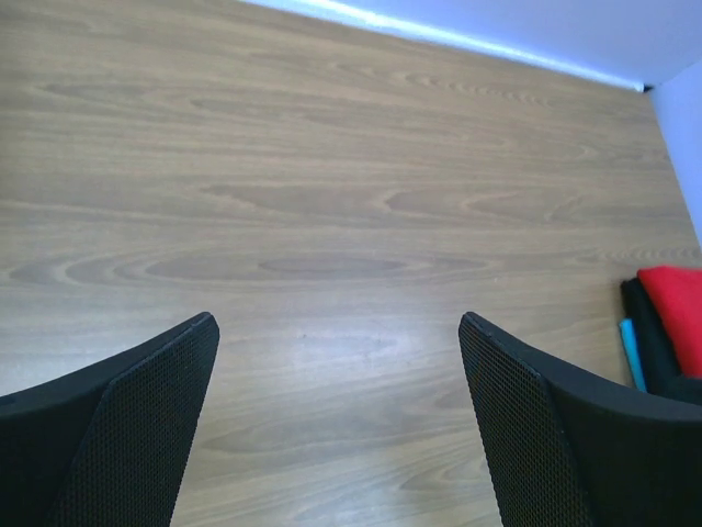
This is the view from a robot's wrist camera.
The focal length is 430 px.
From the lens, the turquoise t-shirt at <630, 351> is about 534 mm away.
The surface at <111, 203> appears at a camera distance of 361 mm.
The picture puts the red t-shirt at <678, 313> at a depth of 502 mm.
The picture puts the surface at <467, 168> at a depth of 528 mm.
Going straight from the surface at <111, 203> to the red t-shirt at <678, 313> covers 616 mm.
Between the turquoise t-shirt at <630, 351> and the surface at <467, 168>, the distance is 308 mm.
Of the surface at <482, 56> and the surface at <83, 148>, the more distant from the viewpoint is the surface at <482, 56>.
